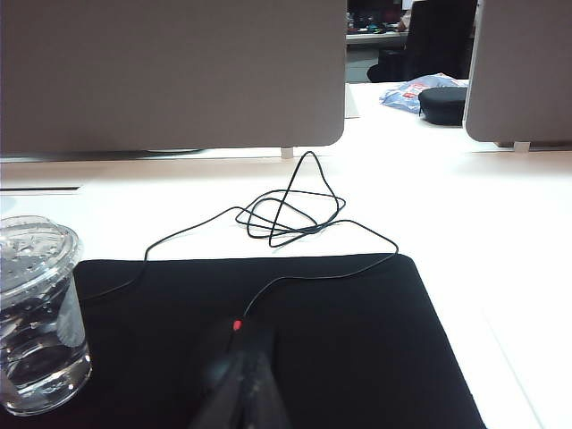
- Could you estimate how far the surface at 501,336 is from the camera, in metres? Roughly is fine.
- I'd say 0.32 metres.
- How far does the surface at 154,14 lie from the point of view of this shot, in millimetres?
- Close to 622 millimetres.
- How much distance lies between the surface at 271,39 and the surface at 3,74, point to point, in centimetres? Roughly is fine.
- Roughly 46 centimetres.
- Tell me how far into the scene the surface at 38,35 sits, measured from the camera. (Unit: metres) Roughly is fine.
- 0.65 metres.
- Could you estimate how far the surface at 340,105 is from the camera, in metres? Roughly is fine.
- The depth is 0.68 metres.
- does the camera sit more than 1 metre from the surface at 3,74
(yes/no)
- no
